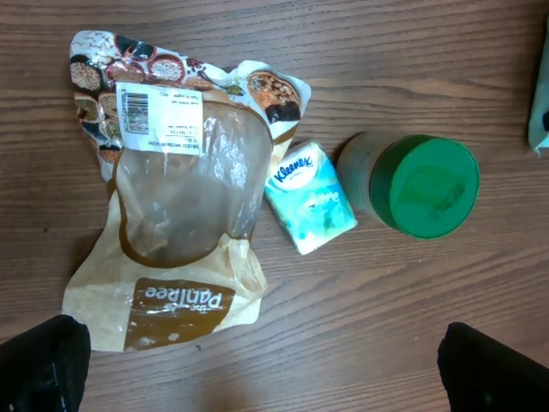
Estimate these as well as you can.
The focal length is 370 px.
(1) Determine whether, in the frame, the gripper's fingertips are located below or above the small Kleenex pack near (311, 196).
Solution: The gripper's fingertips appear below the small Kleenex pack near (311, 196) in the frame.
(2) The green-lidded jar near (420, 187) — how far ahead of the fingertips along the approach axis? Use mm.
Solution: 144 mm along the approach axis.
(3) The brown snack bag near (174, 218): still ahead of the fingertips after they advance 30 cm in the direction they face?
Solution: No
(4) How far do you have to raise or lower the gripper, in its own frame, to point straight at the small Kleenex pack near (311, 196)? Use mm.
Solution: It's 42 mm down.
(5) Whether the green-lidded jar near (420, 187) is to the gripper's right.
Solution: Yes
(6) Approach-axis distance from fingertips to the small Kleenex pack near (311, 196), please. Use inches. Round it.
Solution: The small Kleenex pack near (311, 196): 7 in.
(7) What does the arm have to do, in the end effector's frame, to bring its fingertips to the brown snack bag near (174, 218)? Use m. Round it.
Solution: The gripper should go 0.06 m left, 0.05 m down and 0.16 m forward.
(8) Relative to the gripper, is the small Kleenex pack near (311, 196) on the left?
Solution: No
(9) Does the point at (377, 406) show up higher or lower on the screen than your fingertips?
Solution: The point at (377, 406) is lower in the photo.
